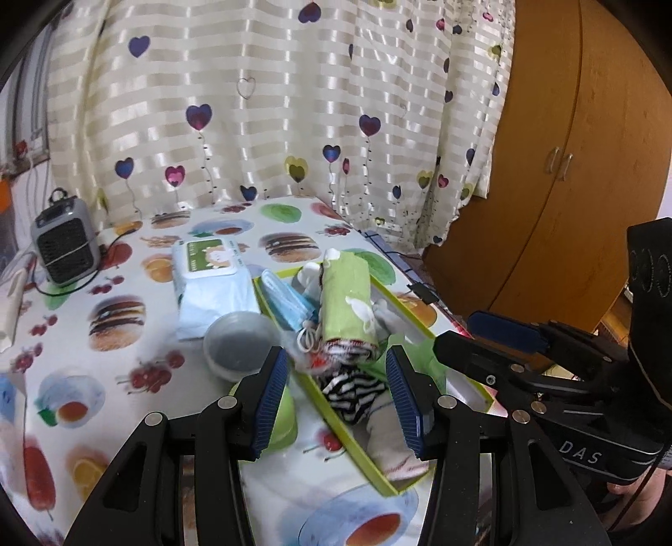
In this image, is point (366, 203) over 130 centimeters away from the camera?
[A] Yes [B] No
[B] No
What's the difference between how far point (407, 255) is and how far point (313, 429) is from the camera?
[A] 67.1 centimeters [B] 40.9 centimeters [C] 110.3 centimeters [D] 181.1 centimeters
[A] 67.1 centimeters
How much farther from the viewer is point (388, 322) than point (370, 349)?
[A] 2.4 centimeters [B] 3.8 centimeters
[B] 3.8 centimeters
